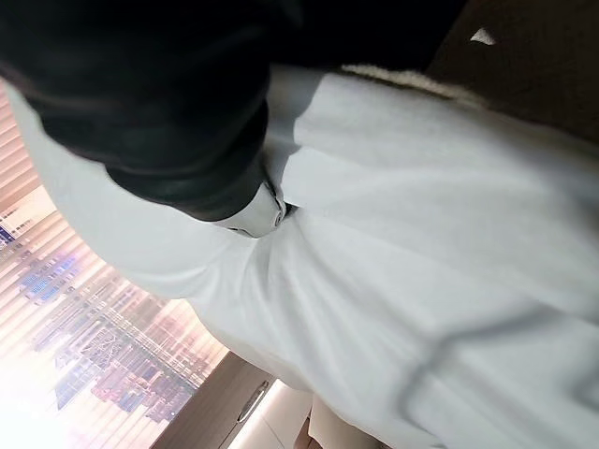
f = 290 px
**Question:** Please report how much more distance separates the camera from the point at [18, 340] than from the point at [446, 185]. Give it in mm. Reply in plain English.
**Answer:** The point at [18, 340] is more remote from the camera than the point at [446, 185] by 754 millimeters.

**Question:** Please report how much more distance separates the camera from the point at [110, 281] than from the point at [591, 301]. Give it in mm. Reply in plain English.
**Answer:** The point at [110, 281] is more remote from the camera than the point at [591, 301] by 871 millimeters.

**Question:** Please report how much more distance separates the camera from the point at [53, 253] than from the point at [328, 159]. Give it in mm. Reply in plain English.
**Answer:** The point at [53, 253] is more remote from the camera than the point at [328, 159] by 784 millimeters.

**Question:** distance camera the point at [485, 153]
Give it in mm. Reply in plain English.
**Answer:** In camera coordinates, the point at [485, 153] has a depth of 62 millimeters.

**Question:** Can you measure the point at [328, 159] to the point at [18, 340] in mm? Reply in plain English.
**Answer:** Taking depth into account, the point at [328, 159] and the point at [18, 340] are 1103 millimeters apart.

